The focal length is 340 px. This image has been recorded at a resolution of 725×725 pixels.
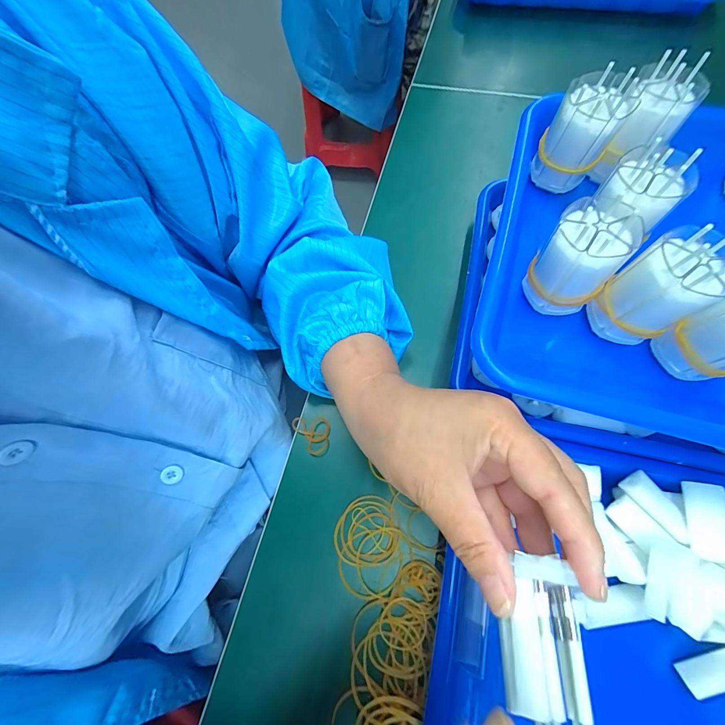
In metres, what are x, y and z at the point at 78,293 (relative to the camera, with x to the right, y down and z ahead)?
(-0.134, -0.033, 0.160)

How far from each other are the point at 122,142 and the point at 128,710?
0.332 m

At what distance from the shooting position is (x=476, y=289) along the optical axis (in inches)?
12.96

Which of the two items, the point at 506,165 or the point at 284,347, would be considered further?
the point at 506,165

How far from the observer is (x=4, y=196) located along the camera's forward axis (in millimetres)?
131

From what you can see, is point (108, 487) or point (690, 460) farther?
point (690, 460)

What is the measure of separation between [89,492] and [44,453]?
0.035 meters

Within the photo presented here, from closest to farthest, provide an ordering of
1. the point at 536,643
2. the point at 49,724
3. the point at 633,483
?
the point at 536,643 → the point at 49,724 → the point at 633,483

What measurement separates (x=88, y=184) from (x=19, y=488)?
14.8 cm

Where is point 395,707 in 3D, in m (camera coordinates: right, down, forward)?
(0.021, 0.220, 0.216)

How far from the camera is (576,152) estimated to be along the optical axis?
22.6 cm

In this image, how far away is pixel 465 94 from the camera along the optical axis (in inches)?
17.00

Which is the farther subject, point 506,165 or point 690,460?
point 506,165

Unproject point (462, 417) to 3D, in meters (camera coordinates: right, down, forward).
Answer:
(0.050, 0.027, 0.167)

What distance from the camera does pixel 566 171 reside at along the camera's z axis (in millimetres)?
236

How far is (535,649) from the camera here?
0.135m

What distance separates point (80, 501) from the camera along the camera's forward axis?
0.602 ft

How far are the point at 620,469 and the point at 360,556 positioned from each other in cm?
19.7

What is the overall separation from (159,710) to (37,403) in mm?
241

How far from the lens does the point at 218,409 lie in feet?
0.699

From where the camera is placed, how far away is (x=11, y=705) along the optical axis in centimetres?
15.2

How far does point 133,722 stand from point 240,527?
12.4 cm

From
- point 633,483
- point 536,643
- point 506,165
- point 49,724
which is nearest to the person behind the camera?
point 536,643
